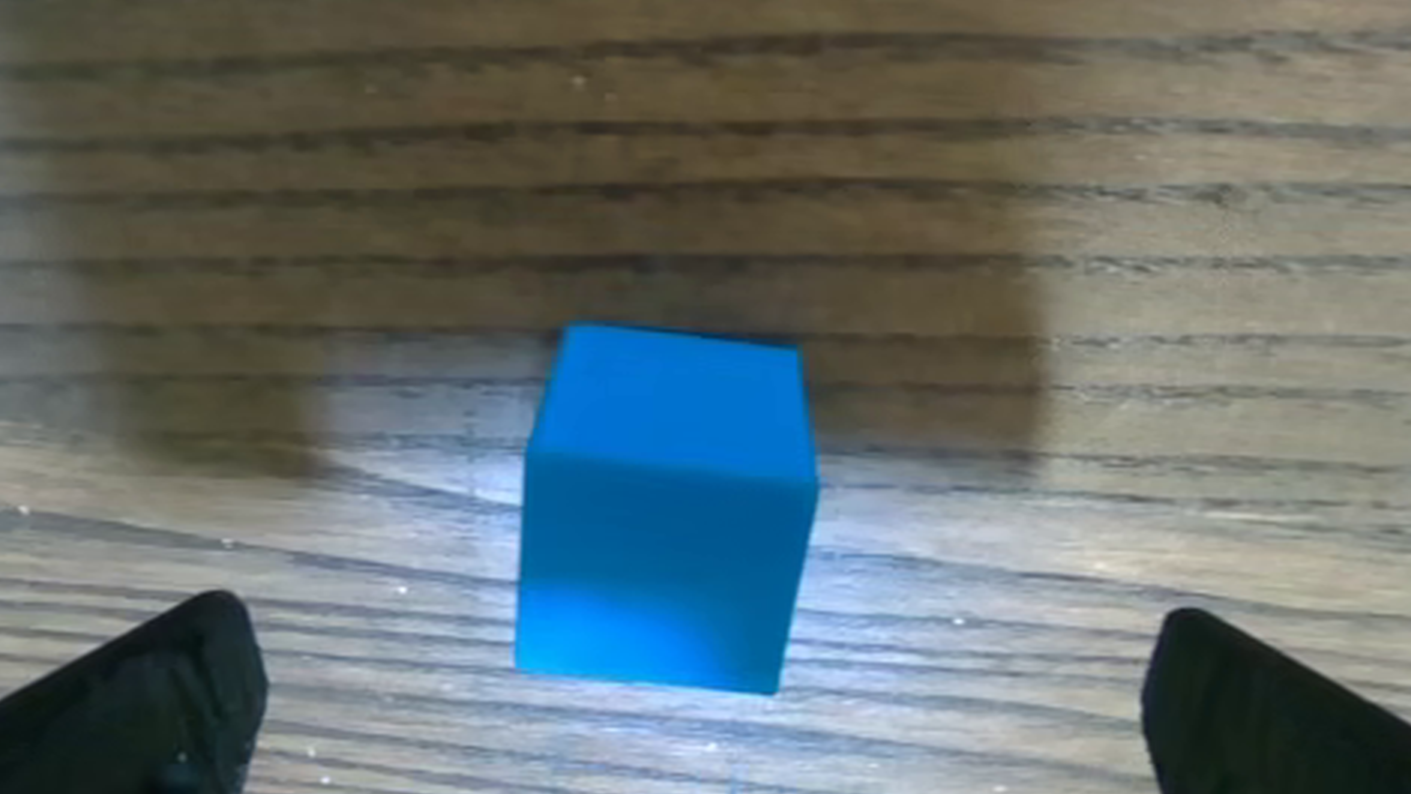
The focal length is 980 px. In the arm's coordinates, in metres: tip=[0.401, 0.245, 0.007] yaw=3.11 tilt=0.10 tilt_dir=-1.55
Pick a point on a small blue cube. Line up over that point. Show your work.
Small blue cube: at (672, 483)
Spot straight below the gripper: (699, 656)
Error right in the picture ≈ -0.003 m
Error up in the picture ≈ 0.023 m
Picture right, in the arm's axes = (cos(yaw), sin(yaw)) = (cos(3.11), sin(3.11)) = (-1.000, 0.032)
Picture up, in the arm's axes = (-sin(yaw), cos(yaw)) = (-0.032, -1.000)
Move = error right · picture right + error up · picture up = -0.003 · (-1.000, 0.032) + 0.023 · (-0.032, -1.000) = (0.002, -0.023) m
Goal = tip + move = (0.401, 0.245) + (0.002, -0.023) = (0.403, 0.222) m
Distance to move = √(0.002² + (-0.023)²) = 0.023 m
Lined up to begin with (within 0.02 m)? 0.023 ≥ 0.02, so no
